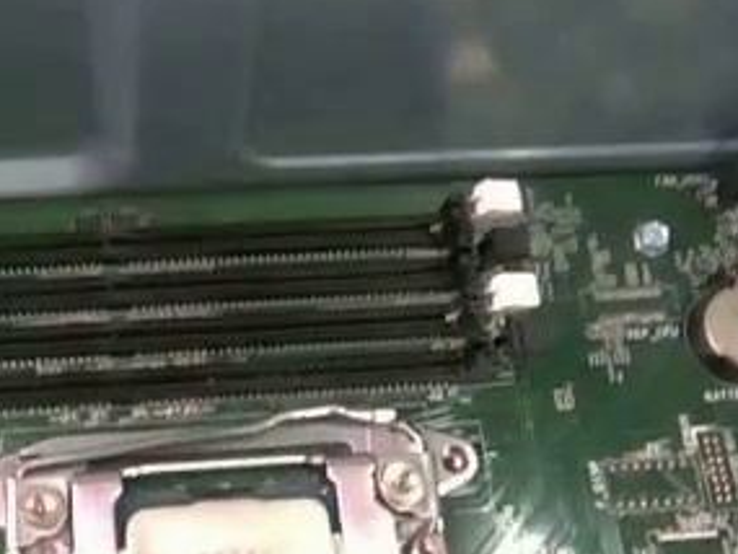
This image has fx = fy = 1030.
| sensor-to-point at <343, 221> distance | 22.3 centimeters. |
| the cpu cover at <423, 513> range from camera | 19.8 centimeters. |
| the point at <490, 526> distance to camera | 20.6 centimeters. |
